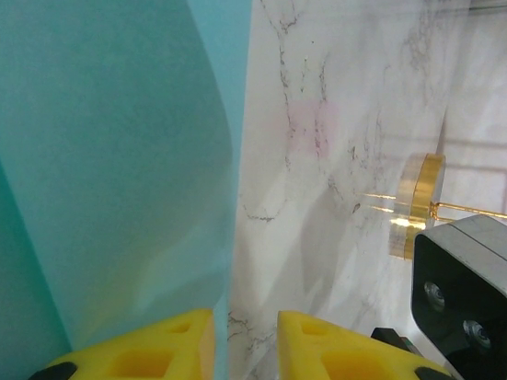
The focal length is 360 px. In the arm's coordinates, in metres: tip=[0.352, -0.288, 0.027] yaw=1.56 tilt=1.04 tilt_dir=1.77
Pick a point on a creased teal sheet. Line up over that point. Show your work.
Creased teal sheet: pixel (109, 98)
Spot straight below the gripper: (198, 309)
Offset right in the image ≈ -0.022 m
Offset up in the image ≈ 0.058 m
Image right, in the arm's axes = (cos(yaw), sin(yaw)) = (cos(1.56), sin(1.56)) = (0.011, 1.000)
Image up, in the arm's axes = (-sin(yaw), cos(yaw)) = (-1.000, 0.011)
Move = offset right × image right + offset up × image up = -0.022 × (0.011, 1.000) + 0.058 × (-1.000, 0.011) = (-0.058, -0.021) m
Target = tip + move = (0.352, -0.288) + (-0.058, -0.021) = (0.294, -0.309) m
Distance to move = √((-0.058)² + (-0.021)²) = 0.062 m
Lined up before moving (within 0.02 m)? 0.062 ≥ 0.02, so no
